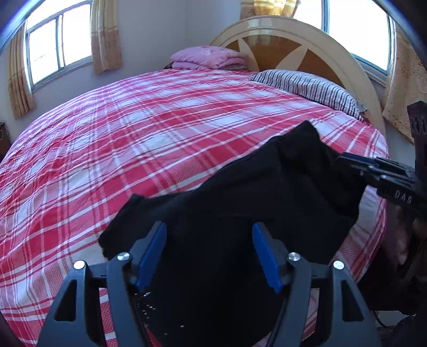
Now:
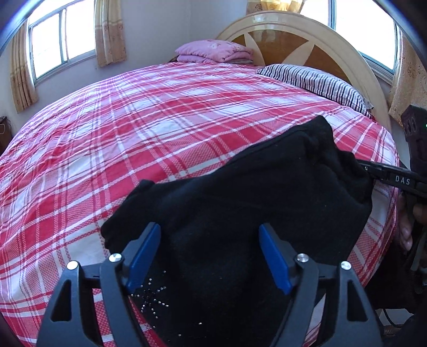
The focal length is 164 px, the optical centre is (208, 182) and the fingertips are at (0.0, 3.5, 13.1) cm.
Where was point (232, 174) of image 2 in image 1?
[218, 184]
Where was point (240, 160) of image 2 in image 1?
[224, 171]
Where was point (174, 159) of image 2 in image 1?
[165, 174]
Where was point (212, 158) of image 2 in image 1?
[201, 172]
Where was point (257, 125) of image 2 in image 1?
[245, 136]
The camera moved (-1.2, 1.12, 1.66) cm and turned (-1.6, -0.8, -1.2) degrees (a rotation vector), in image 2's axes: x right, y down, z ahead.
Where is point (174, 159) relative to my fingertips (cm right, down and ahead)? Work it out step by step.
Same point in image 1: (165, 174)
Lens distortion: too large to triangulate
Depth: about 20.2 cm
Right of the camera = (x - centre x) * depth / focal length = (174 - 208) * 20.2 / 164 = -4.2 cm
Down from the camera = (y - centre y) * depth / focal length = (159 - 182) * 20.2 / 164 = -2.8 cm
From the fingertips = (right, down, depth) - fingertips = (-4.2, -2.8, 20.2) - (0.0, 3.5, 13.1) = (-4.2, -6.3, 7.1) cm
Between the fingers? no
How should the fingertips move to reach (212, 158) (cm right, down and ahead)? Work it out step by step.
Same point in image 1: (201, 172)
Lens distortion: small
With the camera's turn undone = (201, 172) rotated by (1.6, 0.8, 1.2) degrees = (204, 167)
Shift in y = 167 - 158 = 9 px, too small to triangulate
Depth: about 20.9 cm
Right of the camera = (x - centre x) * depth / focal length = (212 - 208) * 20.9 / 164 = 0.5 cm
Down from the camera = (y - centre y) * depth / focal length = (158 - 182) * 20.9 / 164 = -3.1 cm
From the fingertips = (right, down, depth) - fingertips = (0.5, -3.1, 20.9) - (0.0, 3.5, 13.1) = (0.5, -6.6, 7.8) cm
Between the fingers? no
